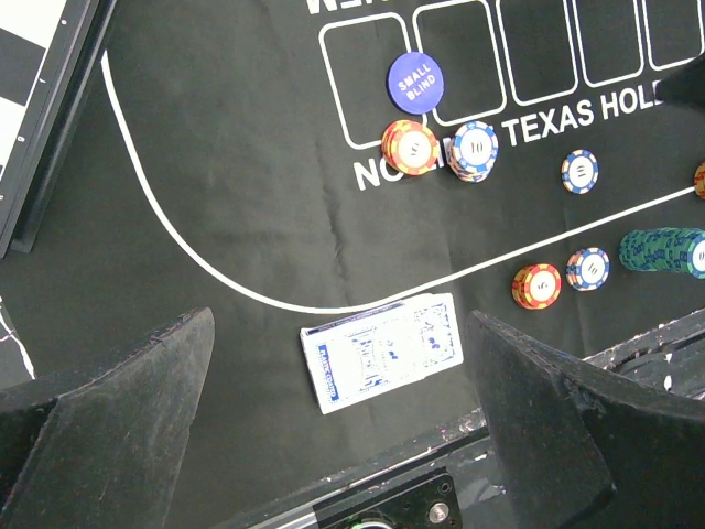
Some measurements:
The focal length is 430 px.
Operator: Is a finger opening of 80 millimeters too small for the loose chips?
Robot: Nope.
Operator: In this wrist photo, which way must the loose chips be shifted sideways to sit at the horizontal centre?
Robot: Left.
